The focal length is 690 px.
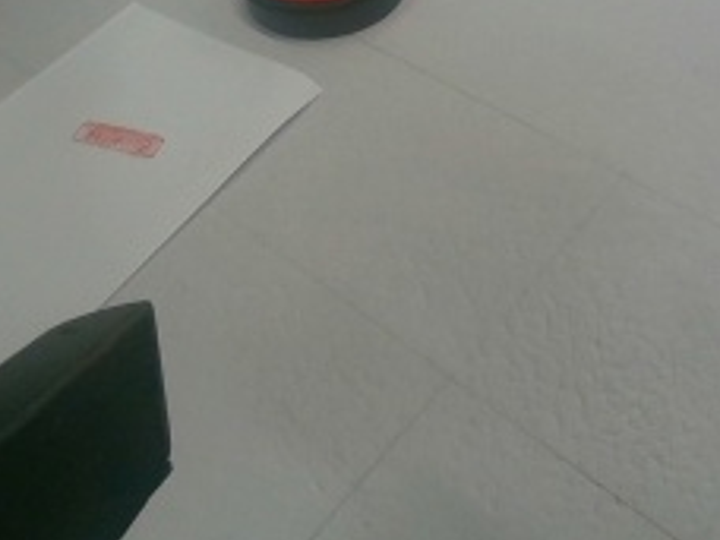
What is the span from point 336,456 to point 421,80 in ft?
0.47

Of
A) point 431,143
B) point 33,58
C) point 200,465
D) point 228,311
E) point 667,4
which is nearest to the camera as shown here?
point 200,465

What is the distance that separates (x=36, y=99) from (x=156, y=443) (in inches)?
8.98

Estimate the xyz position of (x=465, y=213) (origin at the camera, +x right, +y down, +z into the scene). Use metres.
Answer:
(0.035, -0.018, 0.221)

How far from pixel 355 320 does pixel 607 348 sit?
0.07m

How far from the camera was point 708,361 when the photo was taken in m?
0.18

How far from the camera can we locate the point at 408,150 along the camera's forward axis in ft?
0.79

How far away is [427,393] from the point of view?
0.622ft

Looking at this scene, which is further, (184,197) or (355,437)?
(184,197)

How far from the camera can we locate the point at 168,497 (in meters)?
0.18

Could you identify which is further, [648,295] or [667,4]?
[667,4]

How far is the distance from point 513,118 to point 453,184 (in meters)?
0.04

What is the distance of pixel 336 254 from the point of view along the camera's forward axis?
0.720 ft

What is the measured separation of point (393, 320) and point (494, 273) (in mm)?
34

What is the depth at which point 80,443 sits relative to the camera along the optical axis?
0.08 m

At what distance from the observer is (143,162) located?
25.3cm

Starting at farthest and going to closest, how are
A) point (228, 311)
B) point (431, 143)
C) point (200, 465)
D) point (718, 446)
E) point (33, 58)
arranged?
point (33, 58), point (431, 143), point (228, 311), point (200, 465), point (718, 446)

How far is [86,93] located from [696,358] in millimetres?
238

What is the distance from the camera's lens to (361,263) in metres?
0.22

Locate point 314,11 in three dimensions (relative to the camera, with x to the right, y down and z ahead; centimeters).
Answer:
(-1.7, -10.0, 27.0)

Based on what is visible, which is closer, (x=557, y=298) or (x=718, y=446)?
(x=718, y=446)

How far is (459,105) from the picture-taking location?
24.8 centimetres

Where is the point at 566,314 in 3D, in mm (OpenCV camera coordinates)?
(61, 13, 196)
